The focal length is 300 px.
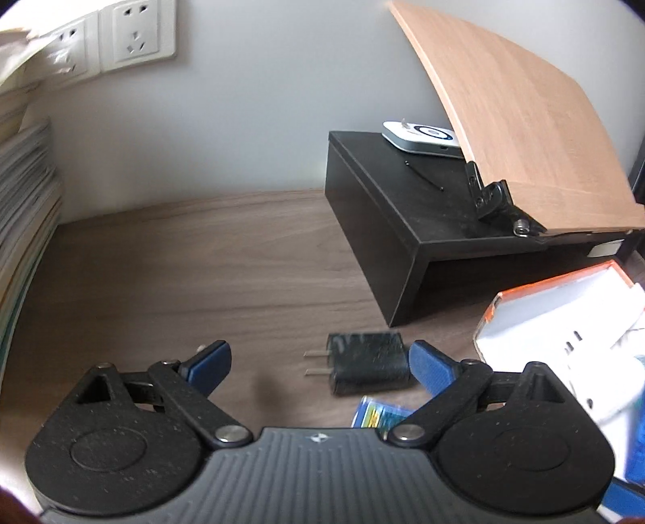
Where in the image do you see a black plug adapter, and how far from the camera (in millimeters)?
[367,364], 161 millimeters

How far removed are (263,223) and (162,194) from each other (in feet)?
0.46

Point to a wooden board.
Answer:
(520, 120)

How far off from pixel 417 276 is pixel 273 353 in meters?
0.10

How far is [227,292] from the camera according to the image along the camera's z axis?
22.0cm

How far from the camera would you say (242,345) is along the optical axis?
18.8 centimetres

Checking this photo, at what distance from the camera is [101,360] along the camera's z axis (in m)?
0.16

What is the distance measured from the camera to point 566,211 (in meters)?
0.17

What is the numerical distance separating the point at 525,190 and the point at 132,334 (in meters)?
0.29

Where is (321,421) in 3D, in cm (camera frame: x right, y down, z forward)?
(0.0, 8.2, 15.5)

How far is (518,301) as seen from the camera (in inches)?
6.85

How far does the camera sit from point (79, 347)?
0.542 ft

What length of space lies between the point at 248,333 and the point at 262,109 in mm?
230

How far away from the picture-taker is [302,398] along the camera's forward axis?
0.540ft

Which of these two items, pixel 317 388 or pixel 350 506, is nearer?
pixel 350 506

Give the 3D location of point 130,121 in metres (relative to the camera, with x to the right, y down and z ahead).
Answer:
(-0.205, -0.165, 0.244)

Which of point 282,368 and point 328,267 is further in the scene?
point 328,267

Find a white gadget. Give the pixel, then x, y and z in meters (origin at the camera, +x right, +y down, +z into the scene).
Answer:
(421, 136), at (0.096, -0.132, 0.255)

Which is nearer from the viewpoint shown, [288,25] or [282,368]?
[282,368]

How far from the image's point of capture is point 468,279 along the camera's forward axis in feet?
0.81

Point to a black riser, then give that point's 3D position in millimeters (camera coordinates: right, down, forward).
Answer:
[386,225], at (42, -32, 190)
